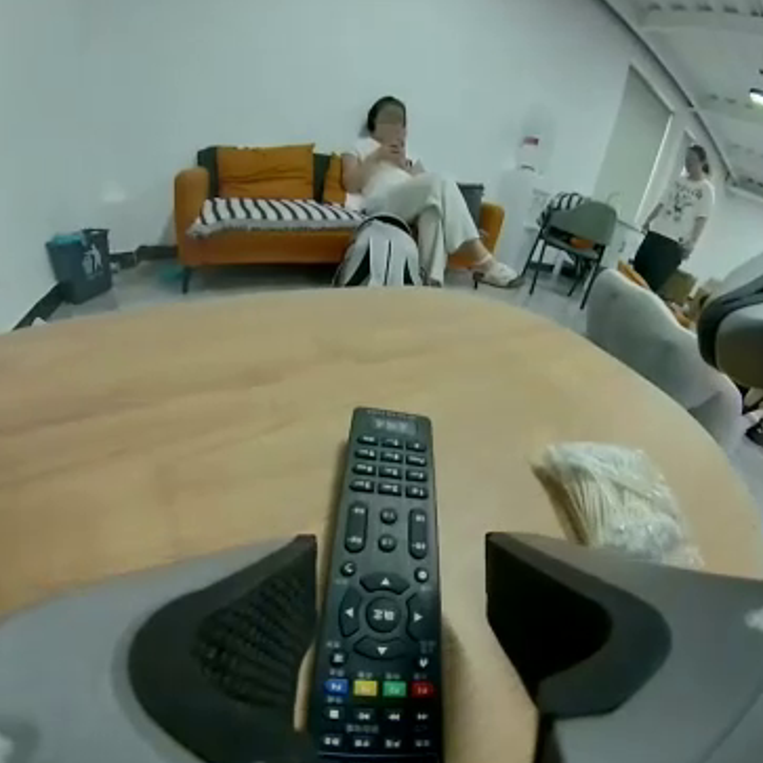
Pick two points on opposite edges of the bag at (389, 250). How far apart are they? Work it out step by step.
True span ≈ 28.4 cm
Endpoints: (347, 250), (417, 250)
Span in pixels = 417 - 347 = 70 px
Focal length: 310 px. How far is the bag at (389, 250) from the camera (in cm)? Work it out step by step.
Distance from the camera = focal length × true span / span in pixels = 310 × 28.4 / 70 = 125.8 cm
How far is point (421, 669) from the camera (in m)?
0.077
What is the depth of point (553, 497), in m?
0.176
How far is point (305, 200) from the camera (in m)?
1.553
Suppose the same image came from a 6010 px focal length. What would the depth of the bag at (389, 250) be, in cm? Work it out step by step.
Distance from the camera = focal length × true span / span in pixels = 6010 × 28.4 / 70 = 2438.3 cm
